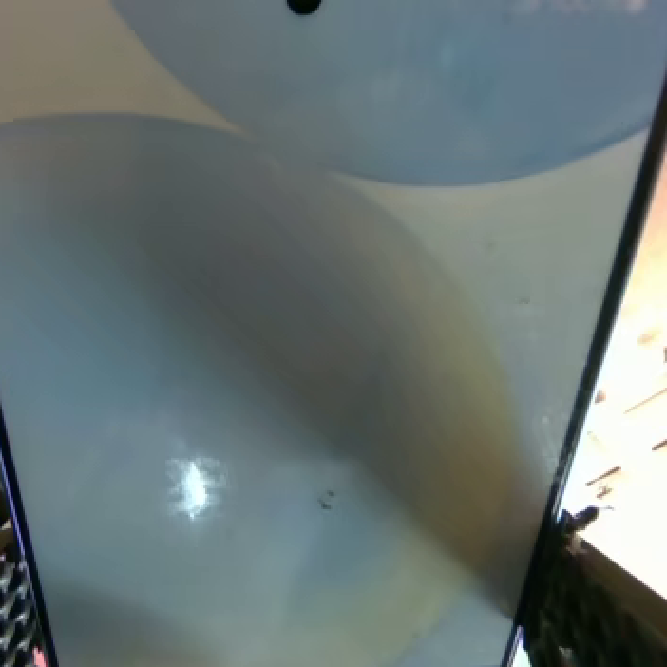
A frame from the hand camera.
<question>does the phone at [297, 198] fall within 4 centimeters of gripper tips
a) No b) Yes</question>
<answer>a</answer>
